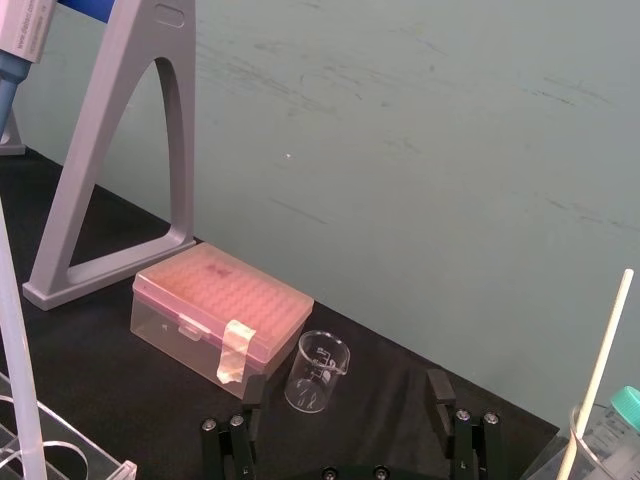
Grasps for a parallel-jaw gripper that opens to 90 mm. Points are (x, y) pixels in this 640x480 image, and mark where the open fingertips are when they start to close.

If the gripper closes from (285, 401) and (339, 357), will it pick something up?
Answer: Yes

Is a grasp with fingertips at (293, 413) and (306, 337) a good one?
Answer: No

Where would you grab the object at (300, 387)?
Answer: [[278, 381], [346, 395]]

